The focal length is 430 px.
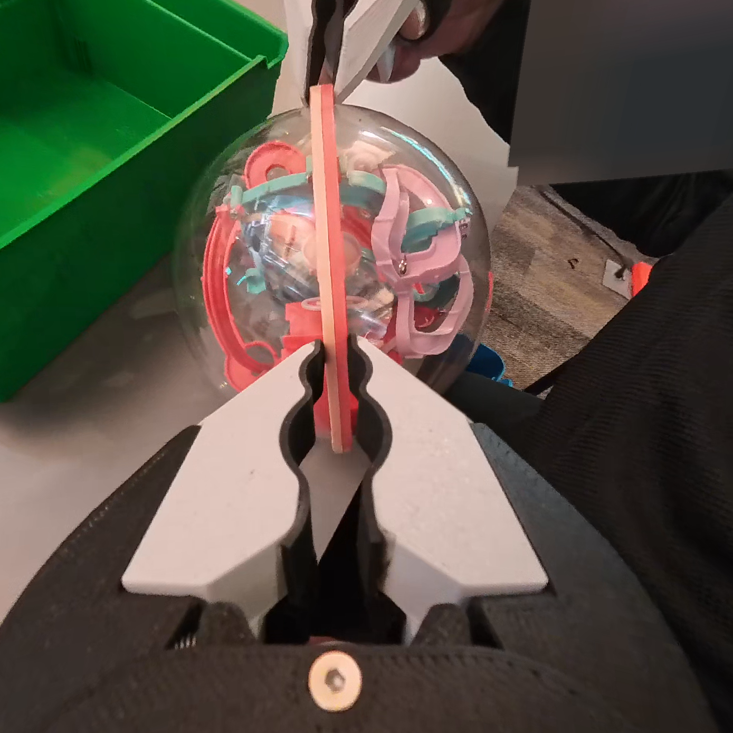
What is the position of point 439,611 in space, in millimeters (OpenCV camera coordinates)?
(10, 34, 58)

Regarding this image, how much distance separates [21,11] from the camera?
1.016 feet

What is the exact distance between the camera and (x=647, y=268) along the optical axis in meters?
1.663

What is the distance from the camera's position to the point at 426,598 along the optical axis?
0.065 m

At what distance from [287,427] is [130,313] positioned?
0.757 feet

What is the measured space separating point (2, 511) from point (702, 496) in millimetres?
323

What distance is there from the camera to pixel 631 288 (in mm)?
1648

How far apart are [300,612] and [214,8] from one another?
0.387 meters

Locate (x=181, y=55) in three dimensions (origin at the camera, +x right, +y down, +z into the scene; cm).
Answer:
(-14.0, -23.1, 32.1)

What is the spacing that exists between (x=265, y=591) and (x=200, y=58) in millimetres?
379

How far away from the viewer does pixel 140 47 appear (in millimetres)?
329

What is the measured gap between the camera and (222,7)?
11.43 inches

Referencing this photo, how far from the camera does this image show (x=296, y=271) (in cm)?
14.8

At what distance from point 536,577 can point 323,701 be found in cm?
3.6

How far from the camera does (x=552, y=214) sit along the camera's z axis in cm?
173.6

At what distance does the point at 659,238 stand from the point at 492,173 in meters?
0.172

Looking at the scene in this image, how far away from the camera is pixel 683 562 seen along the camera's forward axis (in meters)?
0.181

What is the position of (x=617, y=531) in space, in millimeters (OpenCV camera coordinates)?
(115, 77, 202)
